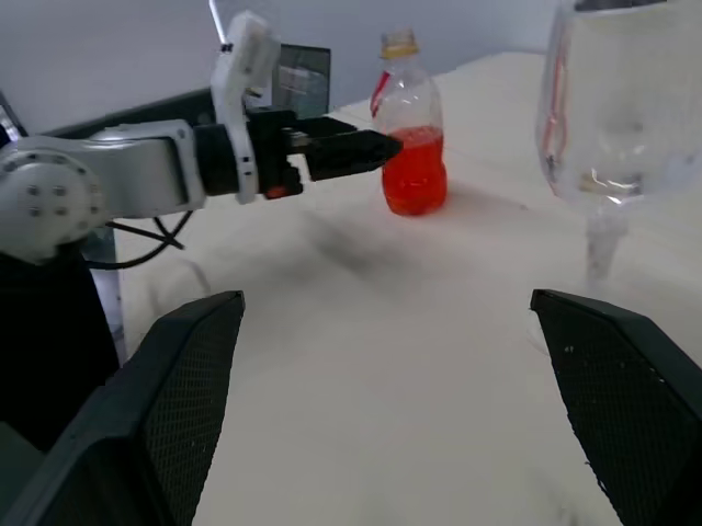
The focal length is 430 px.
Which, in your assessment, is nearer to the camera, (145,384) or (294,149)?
(145,384)

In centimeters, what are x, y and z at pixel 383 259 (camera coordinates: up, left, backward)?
(0.4, -3.2, -35.0)

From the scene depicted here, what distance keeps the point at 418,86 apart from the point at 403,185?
8.3 cm

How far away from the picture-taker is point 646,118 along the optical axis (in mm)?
163

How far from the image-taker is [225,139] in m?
0.29

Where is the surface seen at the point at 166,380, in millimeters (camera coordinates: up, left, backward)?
(-17, 26, -63)

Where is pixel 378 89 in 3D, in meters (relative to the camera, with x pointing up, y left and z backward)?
(0.143, -0.028, -0.350)

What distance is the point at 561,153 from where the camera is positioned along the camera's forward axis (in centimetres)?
18.4

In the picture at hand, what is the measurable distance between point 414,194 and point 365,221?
5.0cm

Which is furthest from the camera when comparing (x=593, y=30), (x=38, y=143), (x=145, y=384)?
(x=38, y=143)

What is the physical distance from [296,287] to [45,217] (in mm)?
170

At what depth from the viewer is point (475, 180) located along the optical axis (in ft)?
1.39

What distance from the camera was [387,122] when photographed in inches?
13.83

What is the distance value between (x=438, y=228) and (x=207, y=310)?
31.0cm

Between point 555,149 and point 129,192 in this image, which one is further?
point 129,192

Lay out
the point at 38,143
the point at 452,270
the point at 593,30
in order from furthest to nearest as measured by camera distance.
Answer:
the point at 452,270 → the point at 38,143 → the point at 593,30

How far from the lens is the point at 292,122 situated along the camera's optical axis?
0.31m

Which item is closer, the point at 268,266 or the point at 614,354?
the point at 614,354

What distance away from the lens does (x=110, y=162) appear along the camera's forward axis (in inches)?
10.33

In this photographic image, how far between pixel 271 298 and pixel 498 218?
200 millimetres

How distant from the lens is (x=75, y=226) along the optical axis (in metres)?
0.26

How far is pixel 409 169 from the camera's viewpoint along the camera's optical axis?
0.38 metres

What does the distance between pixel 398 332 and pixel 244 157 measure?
0.504ft
